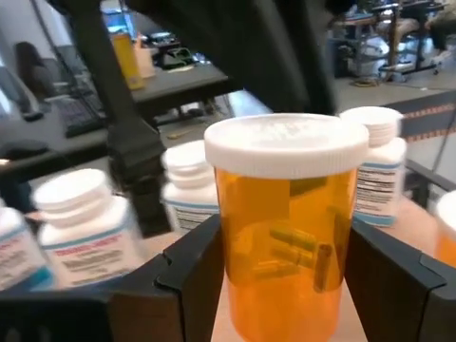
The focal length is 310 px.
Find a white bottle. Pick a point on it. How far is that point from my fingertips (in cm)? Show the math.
Where the fingertips would meet: at (284, 225), depth ~ 10.9 cm
White bottle: at (382, 172), depth ~ 22.6 cm
Ahead = object depth - fingertip depth = 22.6 - 10.9 = 11.7 cm
Right of the fingertips ~ 8.3 cm
Down from the fingertips ~ -1.9 cm
Straight-line distance = sqrt(ahead**2 + right**2 + down**2) = sqrt(11.7**2 + 8.3**2 + (-1.9)**2) = 14.5 cm
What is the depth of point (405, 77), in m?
4.073
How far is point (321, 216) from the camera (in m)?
0.082
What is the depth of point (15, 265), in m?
0.205
